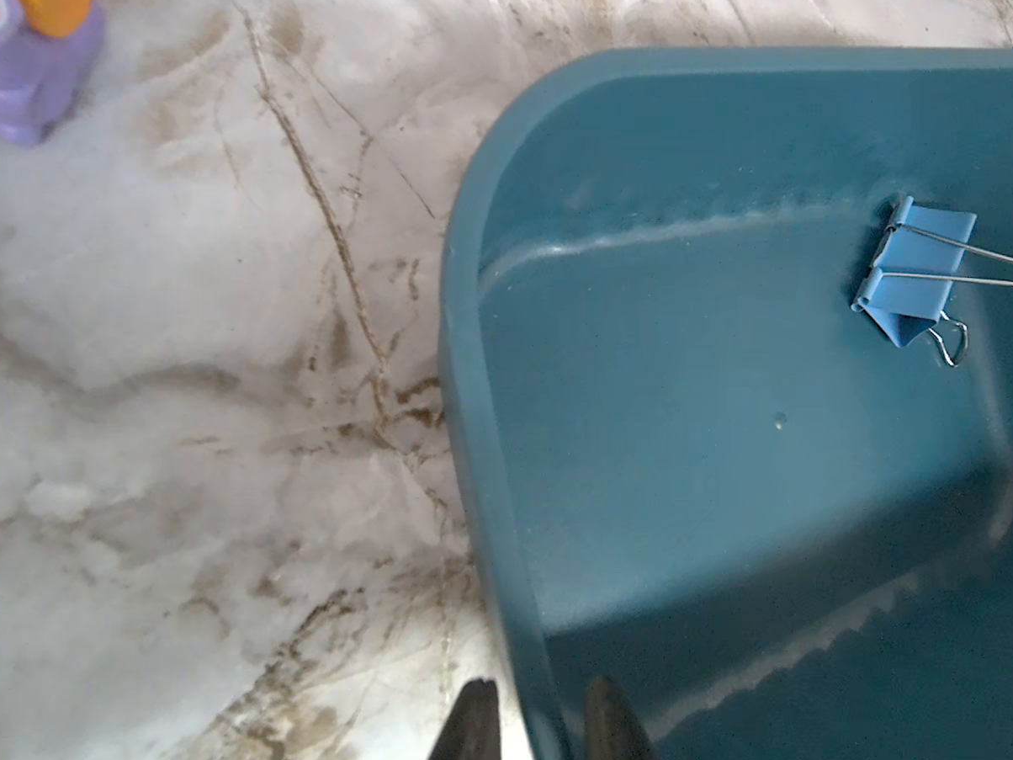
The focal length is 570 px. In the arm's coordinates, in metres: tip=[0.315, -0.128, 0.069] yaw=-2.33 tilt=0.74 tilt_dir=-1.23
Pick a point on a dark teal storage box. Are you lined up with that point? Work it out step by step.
Dark teal storage box: pixel (887, 566)
Where the gripper would land if lowered straight down: (546, 702)
Error right in the picture ~ 0.151 m
Error up in the picture ~ 0.008 m
Picture right, in the arm's axes = (cos(yaw), sin(yaw)) = (cos(-2.33), sin(-2.33)) = (-0.688, -0.725)
Picture up, in the arm's axes = (-sin(yaw), cos(yaw)) = (0.725, -0.688)
Move = error right * picture right + error up * picture up = 0.151 * (-0.688, -0.725) + 0.008 * (0.725, -0.688) = (-0.098, -0.115) m
Target = tip + move = (0.315, -0.128) + (-0.098, -0.115) = (0.217, -0.243) m
Distance to move = sqrt((-0.098)**2 + (-0.115)**2) = 0.151 m
Lined up (within 0.02 m)? 0.151 >= 0.02, so no
